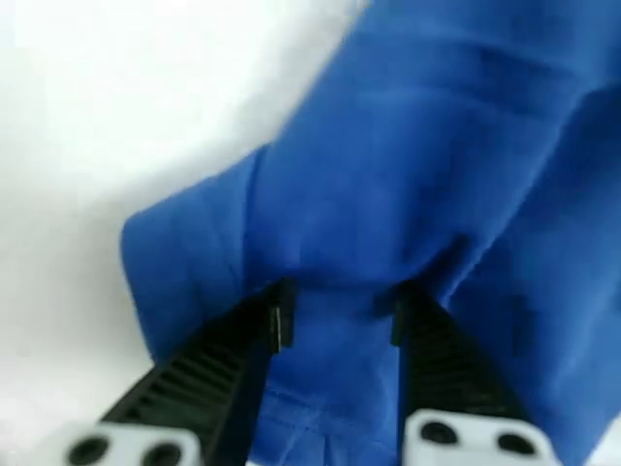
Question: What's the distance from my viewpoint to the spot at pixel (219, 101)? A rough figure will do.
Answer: Approximately 10 cm

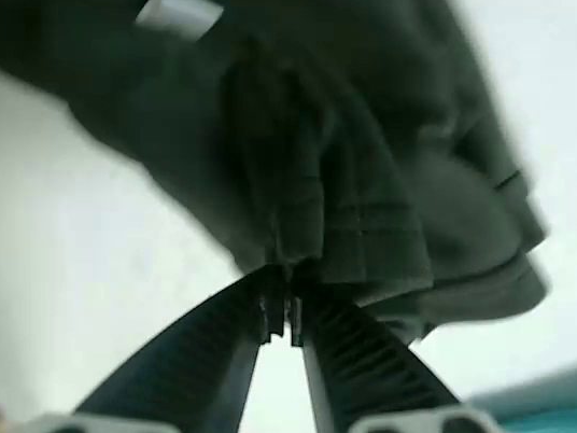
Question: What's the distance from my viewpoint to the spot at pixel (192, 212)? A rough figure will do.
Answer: Approximately 18 cm

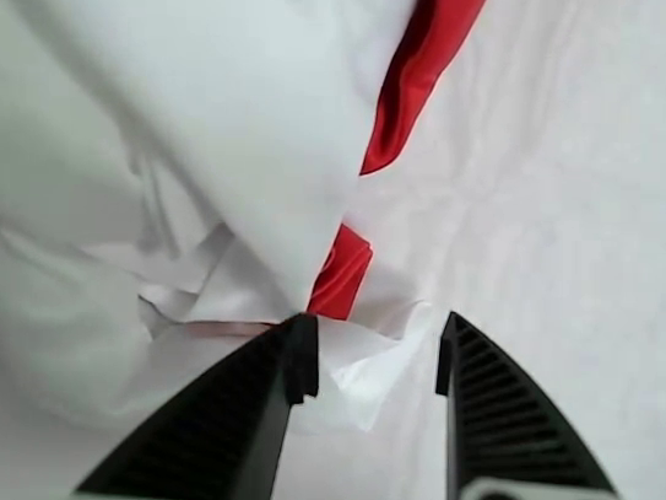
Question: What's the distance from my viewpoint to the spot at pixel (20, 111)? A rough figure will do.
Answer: Approximately 9 cm

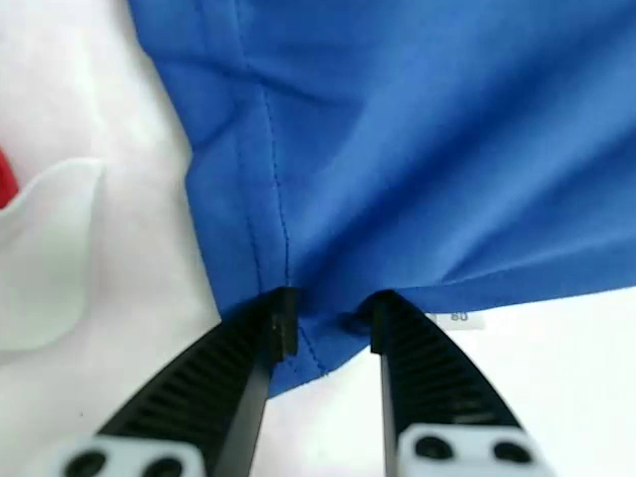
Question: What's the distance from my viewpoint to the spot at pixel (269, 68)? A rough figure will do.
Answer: Approximately 10 cm

